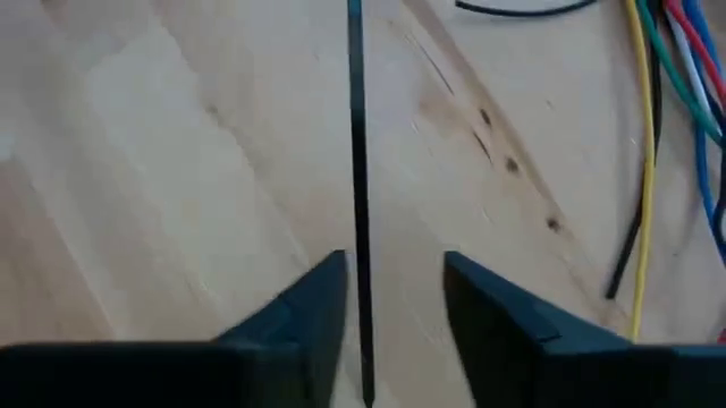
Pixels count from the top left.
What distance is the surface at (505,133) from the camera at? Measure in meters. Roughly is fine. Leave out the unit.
0.14
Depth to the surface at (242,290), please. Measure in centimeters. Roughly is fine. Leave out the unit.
15
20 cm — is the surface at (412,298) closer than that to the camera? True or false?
True.
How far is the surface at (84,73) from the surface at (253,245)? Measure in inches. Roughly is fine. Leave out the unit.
4
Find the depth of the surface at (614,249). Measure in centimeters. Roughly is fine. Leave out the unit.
13
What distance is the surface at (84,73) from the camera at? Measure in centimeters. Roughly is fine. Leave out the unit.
16
